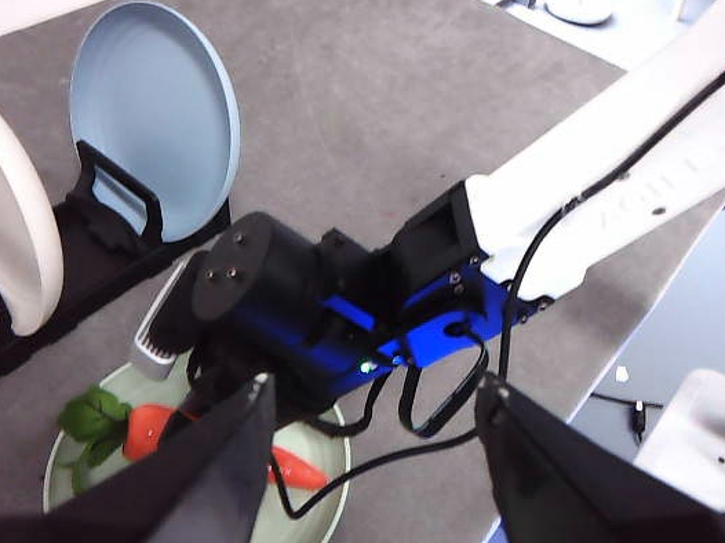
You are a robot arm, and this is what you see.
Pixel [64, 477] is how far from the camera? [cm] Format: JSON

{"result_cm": 43.3}

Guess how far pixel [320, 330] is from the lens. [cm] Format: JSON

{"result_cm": 31.0}

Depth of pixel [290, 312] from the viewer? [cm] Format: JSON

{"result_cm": 29.9}

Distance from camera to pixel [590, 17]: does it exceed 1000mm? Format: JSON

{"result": true}

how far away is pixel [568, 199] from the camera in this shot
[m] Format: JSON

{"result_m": 0.279}

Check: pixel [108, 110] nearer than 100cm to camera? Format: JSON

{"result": true}

